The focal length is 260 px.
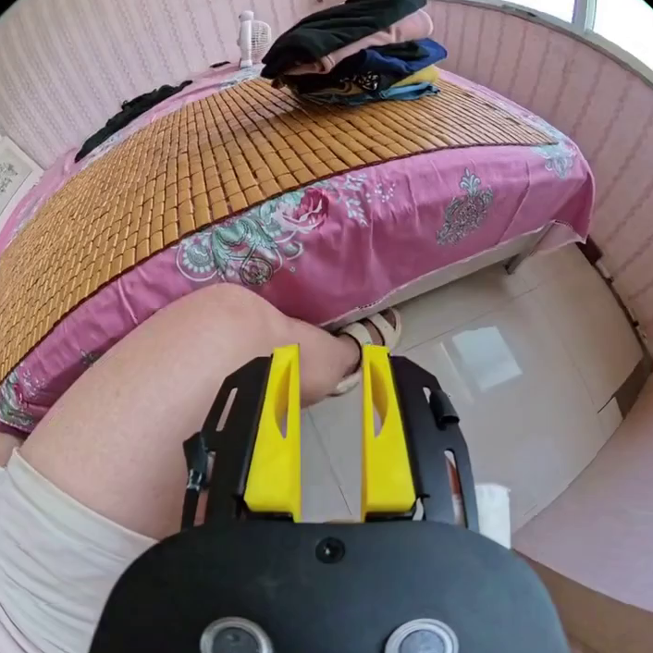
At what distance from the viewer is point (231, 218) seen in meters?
0.34

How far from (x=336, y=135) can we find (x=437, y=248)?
282mm

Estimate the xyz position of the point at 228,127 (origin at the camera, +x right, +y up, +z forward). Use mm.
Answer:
(-232, 478, 493)

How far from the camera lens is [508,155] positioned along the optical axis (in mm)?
370

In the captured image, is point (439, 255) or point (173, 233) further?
point (439, 255)

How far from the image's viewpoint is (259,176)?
1.209 feet

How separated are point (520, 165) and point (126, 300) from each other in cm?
74.0

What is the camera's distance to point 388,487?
58mm

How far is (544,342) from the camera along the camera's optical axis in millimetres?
795

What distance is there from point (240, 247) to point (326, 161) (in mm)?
193

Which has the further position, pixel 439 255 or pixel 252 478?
pixel 439 255

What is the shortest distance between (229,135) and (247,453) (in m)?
0.64

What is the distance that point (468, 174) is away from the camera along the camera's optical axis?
36.8 centimetres

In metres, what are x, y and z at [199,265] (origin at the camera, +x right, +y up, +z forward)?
(-0.177, 0.087, 0.334)

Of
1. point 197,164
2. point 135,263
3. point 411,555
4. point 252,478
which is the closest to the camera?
point 411,555

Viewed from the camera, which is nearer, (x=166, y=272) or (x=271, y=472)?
(x=271, y=472)

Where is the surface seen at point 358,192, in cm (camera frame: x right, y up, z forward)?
(4.5, 19.5, 35.0)

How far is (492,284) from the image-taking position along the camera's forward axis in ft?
3.01

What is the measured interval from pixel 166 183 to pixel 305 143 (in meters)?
0.27

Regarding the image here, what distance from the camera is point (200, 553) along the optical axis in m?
0.04

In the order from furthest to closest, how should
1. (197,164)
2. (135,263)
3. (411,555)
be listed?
(197,164) → (135,263) → (411,555)

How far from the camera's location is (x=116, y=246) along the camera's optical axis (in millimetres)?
354

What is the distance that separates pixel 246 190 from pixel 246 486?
0.40m
